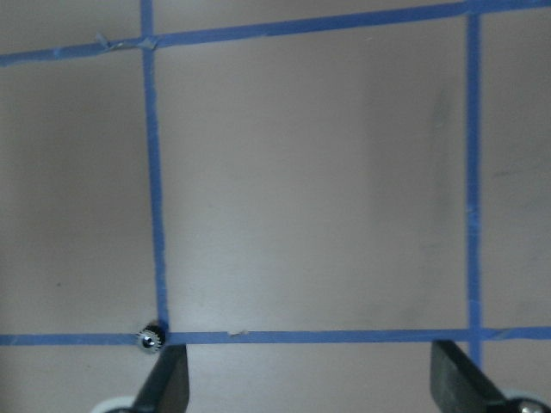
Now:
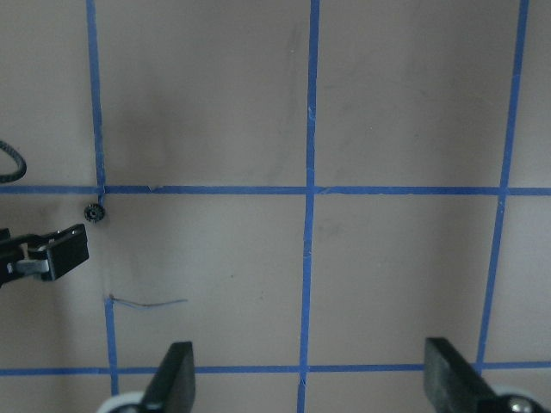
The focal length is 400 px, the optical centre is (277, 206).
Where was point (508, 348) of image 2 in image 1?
out of view
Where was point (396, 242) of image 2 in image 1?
out of view
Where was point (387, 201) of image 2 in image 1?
out of view
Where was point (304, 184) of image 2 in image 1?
[465, 325]
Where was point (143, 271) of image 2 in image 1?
out of view
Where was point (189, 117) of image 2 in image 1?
[284, 231]
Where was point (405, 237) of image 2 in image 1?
out of view
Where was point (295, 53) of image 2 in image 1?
[443, 128]
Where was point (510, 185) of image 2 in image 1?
out of view
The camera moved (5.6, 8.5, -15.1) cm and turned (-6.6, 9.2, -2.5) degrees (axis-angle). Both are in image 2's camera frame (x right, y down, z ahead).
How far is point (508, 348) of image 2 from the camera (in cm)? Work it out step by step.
In image 1: out of view, so can't triangulate
Estimated depth ~ 53.9 cm
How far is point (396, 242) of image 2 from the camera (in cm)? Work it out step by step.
In image 1: out of view, so can't triangulate
Estimated depth ~ 50.1 cm
